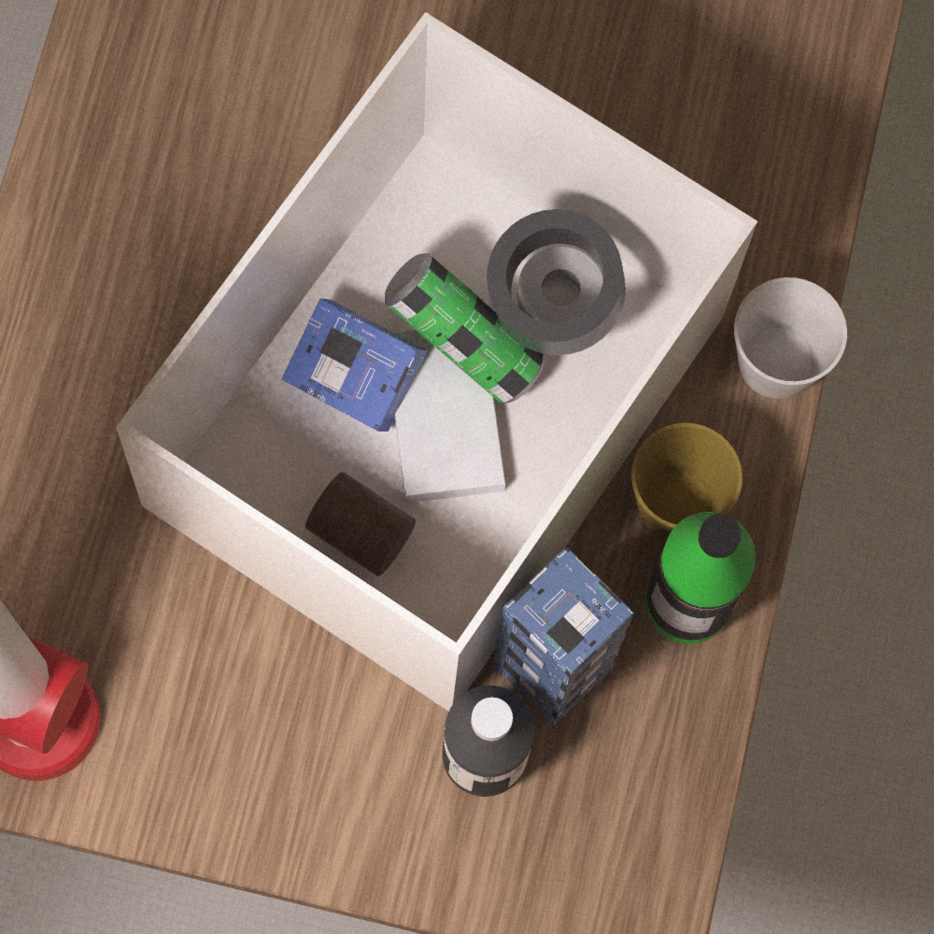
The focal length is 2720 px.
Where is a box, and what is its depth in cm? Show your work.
Pixel: (354, 364)
Opposite edges: (301, 337), (406, 392)
Span in the image = sqrt((406 - 301)^2 + (392 - 337)^2) = 119 px
Actual span ≈ 9.6 cm
Distance = focal length * actual span / span in the image = 2720 * 9.6 / 119 = 219.4 cm
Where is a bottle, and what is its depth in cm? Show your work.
Pixel: (487, 740)
Opposite edges: (445, 730), (529, 751)
Span in the image = sqrt((529 - 445)^2 + (751 - 730)^2) = 87 px
Actual span ≈ 6.5 cm
Distance = focal length * actual span / span in the image = 2720 * 6.5 / 87 = 203.2 cm
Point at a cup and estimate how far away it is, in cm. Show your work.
Pixel: (787, 336)
Opposite edges: (739, 365), (835, 300)
Span in the image = sqrt((835 - 739)^2 + (365 - 300)^2) = 116 px
Actual span ≈ 9.4 cm
Distance = focal length * actual span / span in the image = 2720 * 9.4 / 116 = 220.4 cm
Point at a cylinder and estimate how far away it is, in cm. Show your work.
Pixel: (360, 523)
Opposite edges: (319, 496), (400, 550)
Span in the image = sqrt((400 - 319)^2 + (550 - 496)^2) = 97 px
Actual span ≈ 7.6 cm
Distance = focal length * actual span / span in the image = 2720 * 7.6 / 97 = 213.1 cm
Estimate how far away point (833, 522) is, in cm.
306.1
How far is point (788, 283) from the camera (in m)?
2.17
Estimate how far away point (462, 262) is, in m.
2.25
